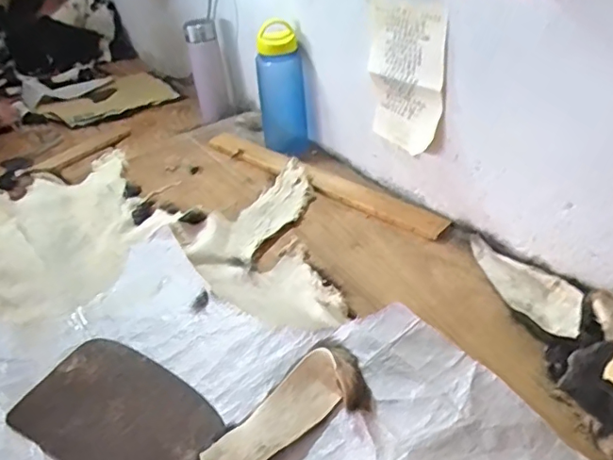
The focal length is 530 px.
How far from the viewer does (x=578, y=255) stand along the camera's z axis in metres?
0.602

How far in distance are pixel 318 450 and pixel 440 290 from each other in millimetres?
265

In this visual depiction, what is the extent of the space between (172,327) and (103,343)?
0.078 metres

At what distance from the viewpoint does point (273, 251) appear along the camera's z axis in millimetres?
738

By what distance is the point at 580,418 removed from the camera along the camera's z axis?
1.664 feet

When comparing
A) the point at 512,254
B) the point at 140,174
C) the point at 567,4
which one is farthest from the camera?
the point at 140,174

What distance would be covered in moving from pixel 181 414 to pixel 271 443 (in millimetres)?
100

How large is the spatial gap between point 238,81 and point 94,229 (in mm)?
559

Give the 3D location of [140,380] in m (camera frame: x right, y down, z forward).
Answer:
(-0.178, 0.161, 0.569)

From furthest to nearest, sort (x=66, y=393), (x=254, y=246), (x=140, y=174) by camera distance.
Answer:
(x=140, y=174) → (x=254, y=246) → (x=66, y=393)

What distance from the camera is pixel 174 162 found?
1.036 meters

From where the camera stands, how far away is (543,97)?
562mm

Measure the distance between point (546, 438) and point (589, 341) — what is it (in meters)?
0.114

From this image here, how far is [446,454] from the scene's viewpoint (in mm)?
465

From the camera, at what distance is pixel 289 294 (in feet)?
2.154

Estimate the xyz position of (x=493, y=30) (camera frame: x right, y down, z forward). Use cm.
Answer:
(20.0, -21.4, 56.8)

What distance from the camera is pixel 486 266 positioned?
68.5cm

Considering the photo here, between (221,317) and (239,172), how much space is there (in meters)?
0.354

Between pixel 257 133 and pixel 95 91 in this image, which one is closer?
pixel 257 133

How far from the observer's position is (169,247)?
750mm

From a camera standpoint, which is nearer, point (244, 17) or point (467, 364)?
point (467, 364)

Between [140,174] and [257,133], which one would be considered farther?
[257,133]

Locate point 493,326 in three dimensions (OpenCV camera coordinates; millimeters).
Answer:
(214, 111, 607)
